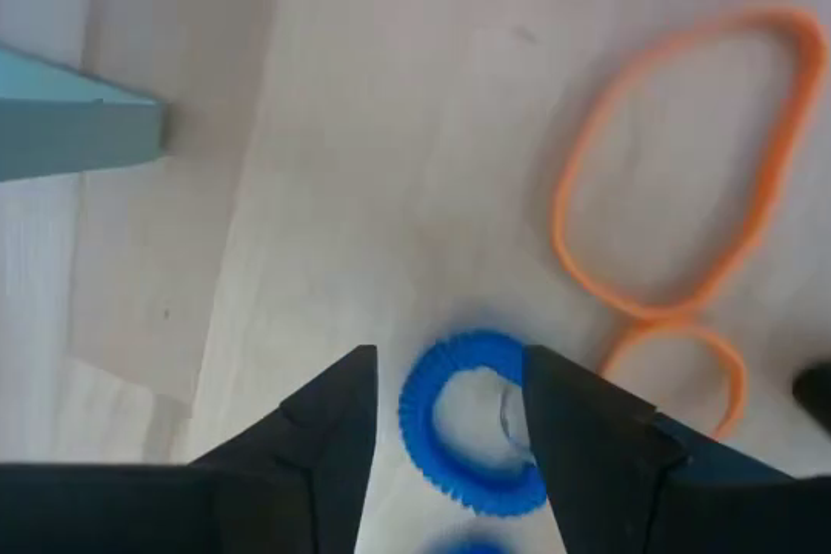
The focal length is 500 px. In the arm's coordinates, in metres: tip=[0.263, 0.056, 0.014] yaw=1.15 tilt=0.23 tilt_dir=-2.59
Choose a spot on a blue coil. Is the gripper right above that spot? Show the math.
Blue coil: at (499, 493)
Going straight down, the gripper lands at: (458, 333)
Error right in the picture ≈ 0.012 m
Error up in the picture ≈ -0.047 m
Picture right, in the arm's axes = (cos(yaw), sin(yaw)) = (cos(1.15), sin(1.15)) = (0.408, 0.913)
Picture up, in the arm's axes = (-sin(yaw), cos(yaw)) = (-0.913, 0.408)
Move = error right × picture right + error up × picture up = 0.012 × (0.408, 0.913) + (-0.047) × (-0.913, 0.408) = (0.048, -0.008) m
Goal = tip + move = (0.263, 0.056) + (0.048, -0.008) = (0.311, 0.048) m
Distance to move = √(0.048² + (-0.008)²) = 0.049 m
Lined up (within 0.02 m)? 0.049 ≥ 0.02, so no
